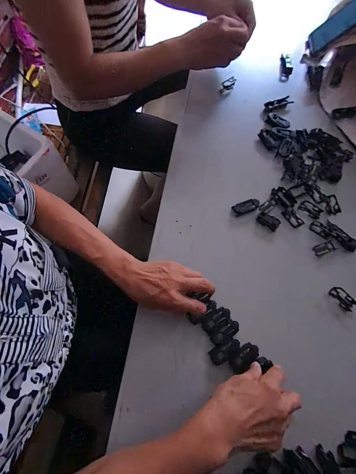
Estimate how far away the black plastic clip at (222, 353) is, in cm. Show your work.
Endpoints: (209, 358), (240, 345)
Actual size ≈ 5.2 cm
Apparent size = sqrt((240 - 209)^2 + (358 - 345)^2) = 34 px
Focal length ≈ 230 px
Depth = focal length * actual size / apparent size = 230 * 5.2 / 34 = 35.2 cm
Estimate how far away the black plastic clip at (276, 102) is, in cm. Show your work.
Endpoints: (264, 110), (293, 101)
Actual size ≈ 6.7 cm
Apparent size = sqrt((293 - 264)^2 + (110 - 101)^2) = 30 px
Depth = focal length * actual size / apparent size = 230 * 6.7 / 30 = 51.4 cm
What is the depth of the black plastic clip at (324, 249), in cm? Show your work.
Endpoints: (313, 253), (334, 243)
Actual size ≈ 4.1 cm
Apparent size = sqrt((334 - 313)^2 + (253 - 243)^2) = 23 px
Depth = focal length * actual size / apparent size = 230 * 4.1 / 23 = 41.0 cm
